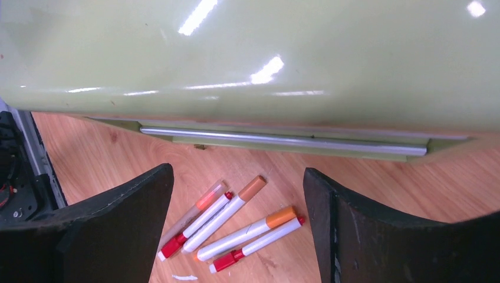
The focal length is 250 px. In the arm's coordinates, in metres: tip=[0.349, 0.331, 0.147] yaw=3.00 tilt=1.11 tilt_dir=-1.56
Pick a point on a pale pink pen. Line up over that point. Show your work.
Pale pink pen: at (219, 188)
Spot straight below the gripper: (279, 181)
Offset right in the picture ≈ -0.066 m
Offset up in the picture ≈ -0.006 m
Picture right, in the arm's axes = (cos(yaw), sin(yaw)) = (cos(3.00), sin(3.00)) = (-0.990, 0.141)
Picture up, in the arm's axes = (-sin(yaw), cos(yaw)) = (-0.141, -0.990)
Move = offset right × picture right + offset up × picture up = -0.066 × (-0.990, 0.141) + (-0.006) × (-0.141, -0.990) = (0.066, -0.003) m
Target = tip + move = (0.349, 0.331) + (0.066, -0.003) = (0.415, 0.328) m
Distance to move = √(0.066² + (-0.003)²) = 0.066 m
Already lined up (within 0.02 m)? 0.066 ≥ 0.02, so no
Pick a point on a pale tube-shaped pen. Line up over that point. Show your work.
Pale tube-shaped pen: at (256, 185)
Spot straight below the gripper: (279, 181)
Offset right in the picture ≈ -0.023 m
Offset up in the picture ≈ -0.004 m
Picture right, in the arm's axes = (cos(yaw), sin(yaw)) = (cos(3.00), sin(3.00)) = (-0.990, 0.141)
Picture up, in the arm's axes = (-sin(yaw), cos(yaw)) = (-0.141, -0.990)
Move = offset right × picture right + offset up × picture up = -0.023 × (-0.990, 0.141) + (-0.004) × (-0.141, -0.990) = (0.023, 0.001) m
Target = tip + move = (0.349, 0.331) + (0.023, 0.001) = (0.372, 0.332) m
Distance to move = √(0.023² + 0.001²) = 0.023 m
Already lined up (within 0.02 m)? 0.023 ≥ 0.02, so no
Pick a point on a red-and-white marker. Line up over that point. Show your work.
Red-and-white marker: at (224, 262)
Spot straight below the gripper: (279, 181)
Offset right in the picture ≈ -0.057 m
Offset up in the picture ≈ -0.082 m
Picture right, in the arm's axes = (cos(yaw), sin(yaw)) = (cos(3.00), sin(3.00)) = (-0.990, 0.141)
Picture up, in the arm's axes = (-sin(yaw), cos(yaw)) = (-0.141, -0.990)
Move = offset right × picture right + offset up × picture up = -0.057 × (-0.990, 0.141) + (-0.082) × (-0.141, -0.990) = (0.068, 0.073) m
Target = tip + move = (0.349, 0.331) + (0.068, 0.073) = (0.417, 0.404) m
Distance to move = √(0.068² + 0.073²) = 0.100 m
Already lined up (within 0.02 m)? 0.100 ≥ 0.02, so no
